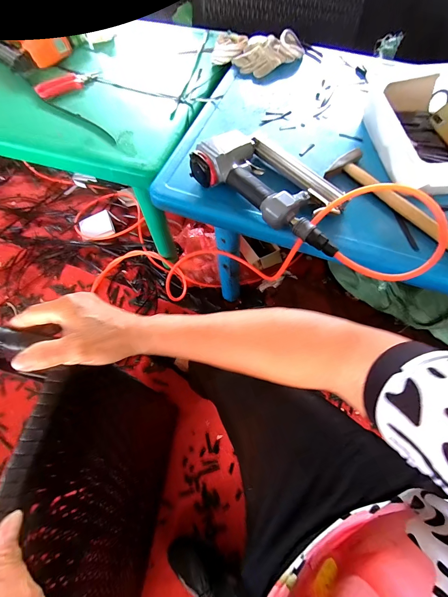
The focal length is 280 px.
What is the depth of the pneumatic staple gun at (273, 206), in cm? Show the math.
Opposite edges: (190, 163), (337, 250)
Real span ≈ 28.6 cm
Apparent span = √((337 - 190)² + (250 - 163)²) = 171 px
Depth = focal length × real span / apparent span = 280 × 28.6 / 171 = 46.8 cm
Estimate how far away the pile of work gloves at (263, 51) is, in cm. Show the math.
Opposite edges: (211, 57), (304, 52)
Real span ≈ 22.5 cm
Apparent span = √((304 - 211)² + (57 - 52)²) = 93 px
Depth = focal length × real span / apparent span = 280 × 22.5 / 93 = 67.7 cm
